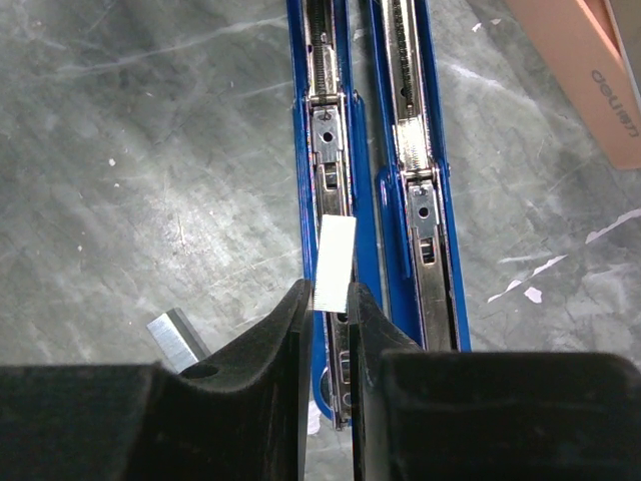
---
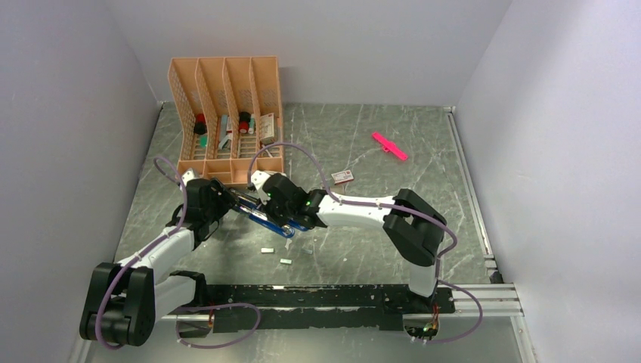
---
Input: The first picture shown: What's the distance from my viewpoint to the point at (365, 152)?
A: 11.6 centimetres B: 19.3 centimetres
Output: B: 19.3 centimetres
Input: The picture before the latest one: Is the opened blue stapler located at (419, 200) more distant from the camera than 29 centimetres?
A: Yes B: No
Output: B: No
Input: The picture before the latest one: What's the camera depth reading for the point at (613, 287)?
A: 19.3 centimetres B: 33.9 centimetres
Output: A: 19.3 centimetres
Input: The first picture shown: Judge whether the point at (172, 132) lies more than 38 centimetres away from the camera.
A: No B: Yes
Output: A: No
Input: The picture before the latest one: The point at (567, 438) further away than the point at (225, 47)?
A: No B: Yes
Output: A: No
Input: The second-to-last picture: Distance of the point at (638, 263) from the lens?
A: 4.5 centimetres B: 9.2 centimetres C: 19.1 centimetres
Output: C: 19.1 centimetres
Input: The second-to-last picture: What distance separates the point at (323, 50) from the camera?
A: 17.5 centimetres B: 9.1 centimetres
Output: A: 17.5 centimetres
